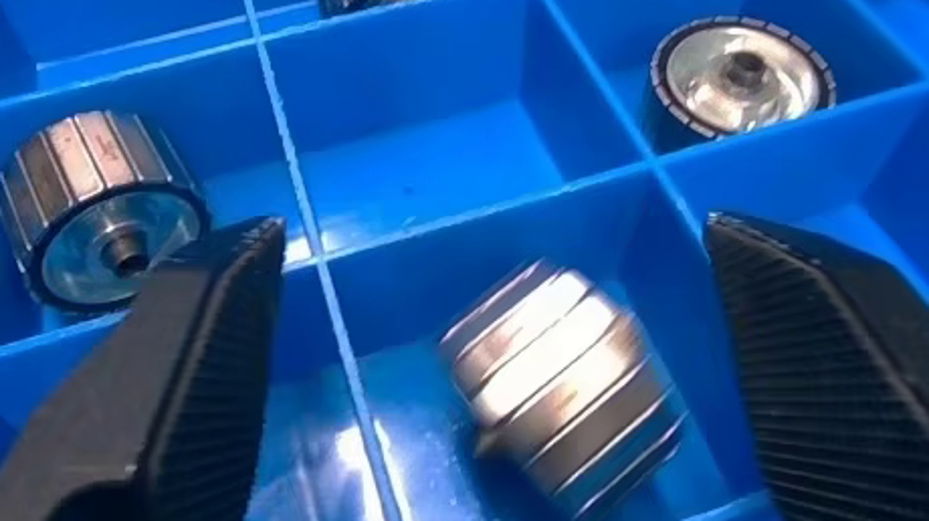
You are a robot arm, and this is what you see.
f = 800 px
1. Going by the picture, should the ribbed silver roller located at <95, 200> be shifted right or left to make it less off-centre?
Right.
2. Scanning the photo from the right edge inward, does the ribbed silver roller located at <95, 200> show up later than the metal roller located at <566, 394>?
Yes.
